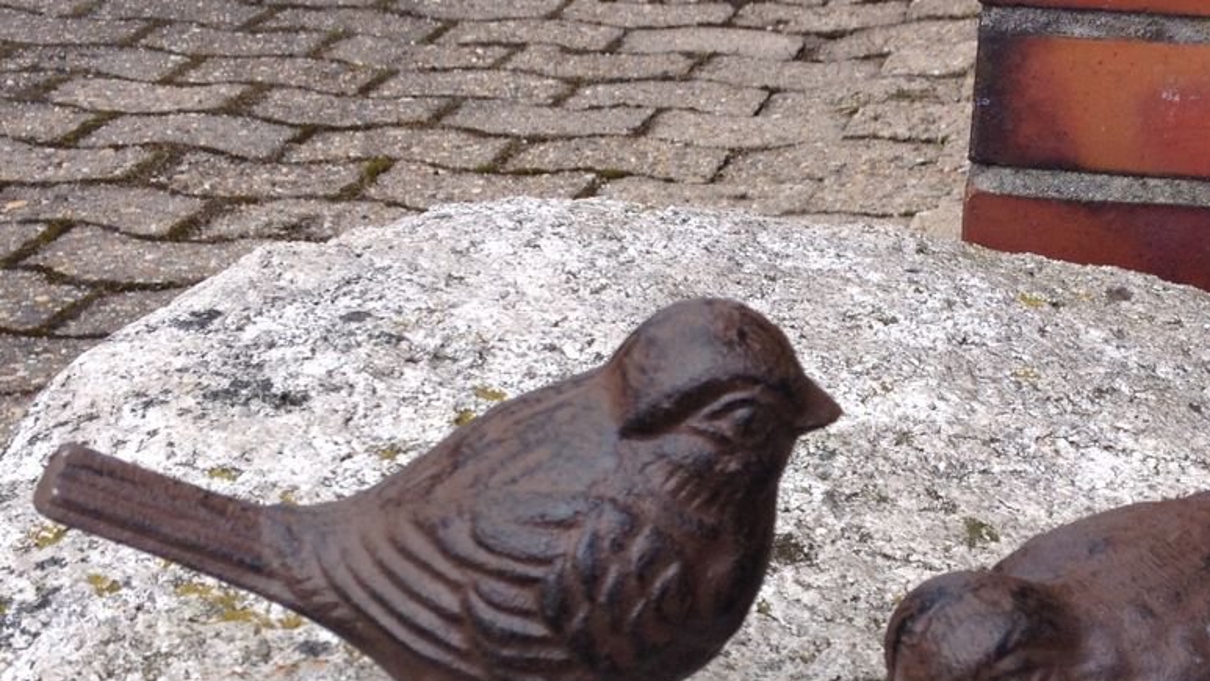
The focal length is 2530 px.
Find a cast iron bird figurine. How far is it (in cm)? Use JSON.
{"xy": [531, 570], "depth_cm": 41.5}
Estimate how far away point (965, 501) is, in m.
0.555
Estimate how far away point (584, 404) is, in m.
0.429
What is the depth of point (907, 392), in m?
0.592
